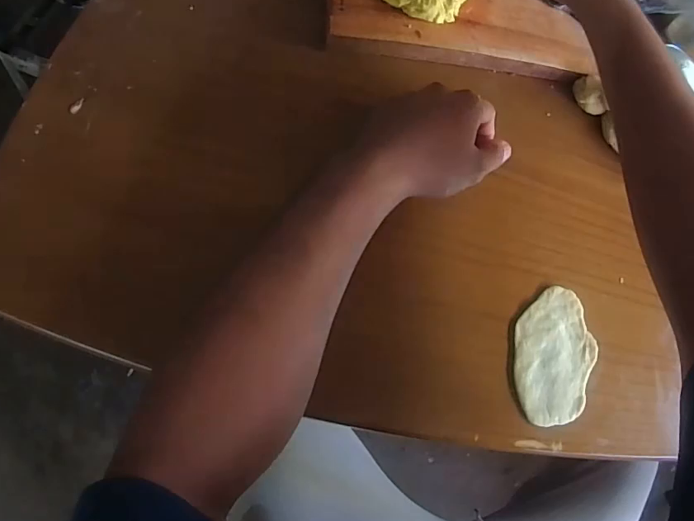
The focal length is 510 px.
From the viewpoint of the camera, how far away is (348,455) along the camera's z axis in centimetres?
56.7

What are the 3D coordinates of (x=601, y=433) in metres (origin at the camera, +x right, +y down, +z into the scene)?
(0.215, 0.154, 0.382)

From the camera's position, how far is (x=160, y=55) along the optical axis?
40.2cm

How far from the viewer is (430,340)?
38.6 cm

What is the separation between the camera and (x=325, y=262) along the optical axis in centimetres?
29.9

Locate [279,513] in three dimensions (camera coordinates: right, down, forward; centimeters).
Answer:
(-7.8, 26.9, 49.3)

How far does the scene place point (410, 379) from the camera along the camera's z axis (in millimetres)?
376

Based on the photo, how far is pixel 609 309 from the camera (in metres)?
0.417

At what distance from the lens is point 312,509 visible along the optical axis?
1.664ft

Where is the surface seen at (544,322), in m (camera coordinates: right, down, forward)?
(0.162, 0.053, 0.397)

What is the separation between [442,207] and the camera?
1.391ft

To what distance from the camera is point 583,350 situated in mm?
396
